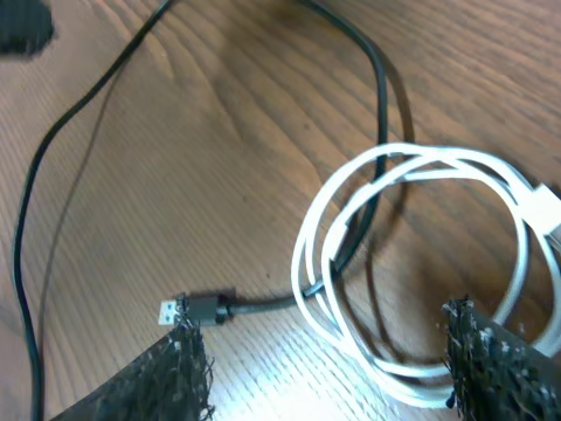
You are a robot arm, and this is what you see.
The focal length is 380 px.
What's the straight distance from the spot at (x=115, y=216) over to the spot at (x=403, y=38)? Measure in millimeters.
200 mm

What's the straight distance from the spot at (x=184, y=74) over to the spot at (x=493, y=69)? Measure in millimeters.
187 mm

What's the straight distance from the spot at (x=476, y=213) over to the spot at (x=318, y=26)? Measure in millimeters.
139 mm

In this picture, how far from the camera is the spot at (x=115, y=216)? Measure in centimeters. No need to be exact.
25 cm

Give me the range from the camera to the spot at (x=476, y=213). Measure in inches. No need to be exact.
6 in

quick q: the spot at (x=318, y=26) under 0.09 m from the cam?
no

